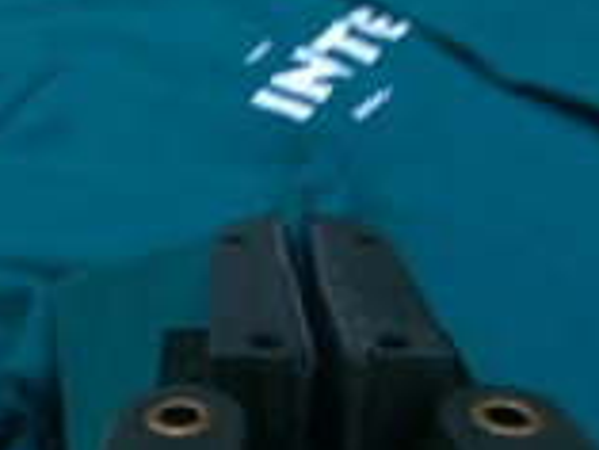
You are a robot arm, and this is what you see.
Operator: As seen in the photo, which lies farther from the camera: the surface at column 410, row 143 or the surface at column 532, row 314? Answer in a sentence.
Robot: Of the pair the surface at column 410, row 143 and the surface at column 532, row 314, the one farther out is the surface at column 410, row 143.
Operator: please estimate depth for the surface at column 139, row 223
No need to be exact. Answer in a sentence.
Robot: The surface at column 139, row 223 lies at roughly 25 centimetres from the camera.
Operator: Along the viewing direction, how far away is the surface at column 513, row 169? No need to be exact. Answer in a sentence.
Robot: The distance between the camera and the surface at column 513, row 169 comes out to 27 centimetres.
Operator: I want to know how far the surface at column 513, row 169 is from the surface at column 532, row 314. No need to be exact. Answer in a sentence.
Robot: In the real scene, the surface at column 513, row 169 and the surface at column 532, row 314 are separated by 6 centimetres, point to point.
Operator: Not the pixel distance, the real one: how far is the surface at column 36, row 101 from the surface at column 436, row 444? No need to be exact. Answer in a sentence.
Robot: The direct distance between the surface at column 36, row 101 and the surface at column 436, row 444 works out to 25 centimetres.
